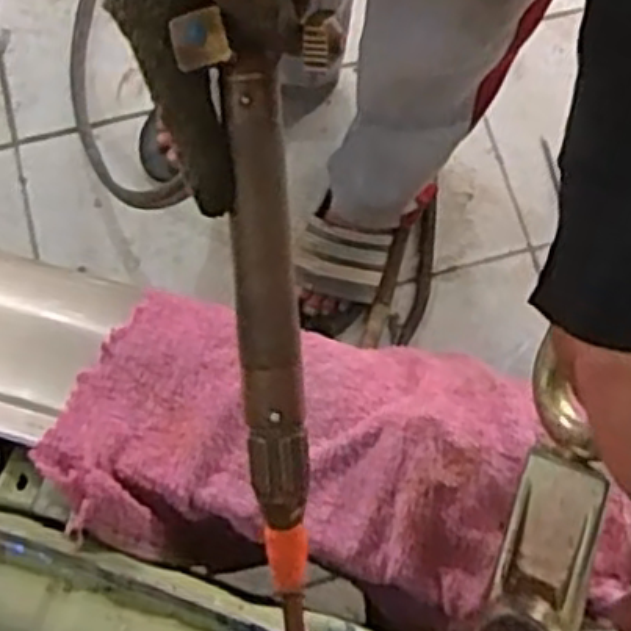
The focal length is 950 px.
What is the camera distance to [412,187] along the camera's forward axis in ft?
3.535

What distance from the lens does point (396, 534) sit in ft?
1.673

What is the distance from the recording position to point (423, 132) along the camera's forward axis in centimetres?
102.9

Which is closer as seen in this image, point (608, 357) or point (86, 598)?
point (608, 357)

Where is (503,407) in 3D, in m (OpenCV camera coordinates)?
(0.100, 0.047, 0.526)

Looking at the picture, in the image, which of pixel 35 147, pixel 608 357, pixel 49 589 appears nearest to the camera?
pixel 608 357

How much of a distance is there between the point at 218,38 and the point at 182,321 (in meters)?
0.235

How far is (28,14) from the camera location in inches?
50.48

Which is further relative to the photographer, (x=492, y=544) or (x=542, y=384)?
(x=492, y=544)

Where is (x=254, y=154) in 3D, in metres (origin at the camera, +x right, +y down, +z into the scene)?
(-0.026, -0.068, 0.396)

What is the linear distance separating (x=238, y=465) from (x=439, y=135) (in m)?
0.602

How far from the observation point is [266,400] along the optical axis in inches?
16.07

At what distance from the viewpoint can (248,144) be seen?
1.296ft

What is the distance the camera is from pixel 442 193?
125.2 centimetres

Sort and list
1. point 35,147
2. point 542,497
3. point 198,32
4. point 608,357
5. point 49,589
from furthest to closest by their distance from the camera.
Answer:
point 35,147, point 49,589, point 542,497, point 198,32, point 608,357

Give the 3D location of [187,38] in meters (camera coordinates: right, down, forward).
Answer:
(-0.051, -0.111, 0.367)

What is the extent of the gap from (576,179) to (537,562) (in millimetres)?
173

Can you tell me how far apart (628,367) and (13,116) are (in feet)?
3.596

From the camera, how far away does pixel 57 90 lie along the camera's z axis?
126.1 cm

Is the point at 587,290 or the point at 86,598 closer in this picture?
the point at 587,290

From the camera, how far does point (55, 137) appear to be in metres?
1.253

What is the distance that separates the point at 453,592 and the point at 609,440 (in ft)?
0.670

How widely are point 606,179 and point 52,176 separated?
101.2cm
